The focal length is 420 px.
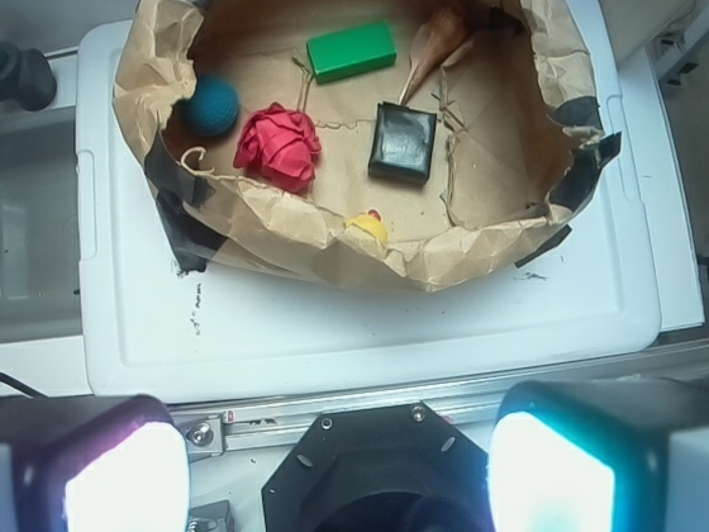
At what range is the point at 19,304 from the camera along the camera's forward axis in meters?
0.294

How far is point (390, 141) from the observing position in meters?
0.289

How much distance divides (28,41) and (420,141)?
13.02 inches

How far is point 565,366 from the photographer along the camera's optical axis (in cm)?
30.0

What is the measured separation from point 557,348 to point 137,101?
305mm

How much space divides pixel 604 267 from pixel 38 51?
46.7 centimetres

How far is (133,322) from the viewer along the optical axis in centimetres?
28.7

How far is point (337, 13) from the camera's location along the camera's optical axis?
0.312 metres

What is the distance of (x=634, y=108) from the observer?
32.3 cm

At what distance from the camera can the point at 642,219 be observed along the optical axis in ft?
1.029

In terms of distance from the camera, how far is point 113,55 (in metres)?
0.307

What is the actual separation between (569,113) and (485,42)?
0.440ft

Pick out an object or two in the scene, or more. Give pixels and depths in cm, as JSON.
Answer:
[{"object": "desk", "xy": [322, 331], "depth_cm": 29.3}]

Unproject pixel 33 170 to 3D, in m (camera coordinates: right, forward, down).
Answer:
(-0.256, 0.306, -0.077)

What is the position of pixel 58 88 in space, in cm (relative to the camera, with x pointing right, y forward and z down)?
(-23.8, 30.9, -14.5)
